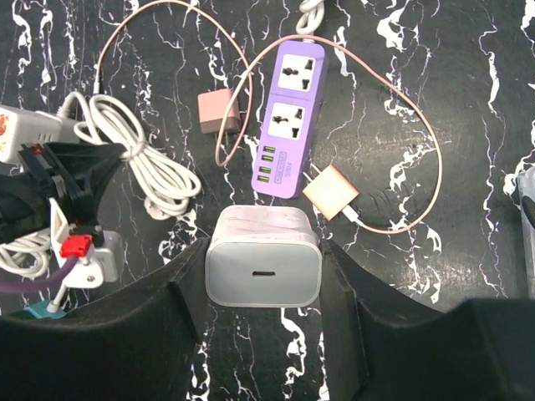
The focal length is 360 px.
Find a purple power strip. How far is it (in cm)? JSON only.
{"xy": [282, 160], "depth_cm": 37.6}
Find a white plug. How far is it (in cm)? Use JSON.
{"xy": [11, 127], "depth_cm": 38.7}
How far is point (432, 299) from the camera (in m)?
0.377
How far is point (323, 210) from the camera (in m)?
0.373
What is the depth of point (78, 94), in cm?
44.9
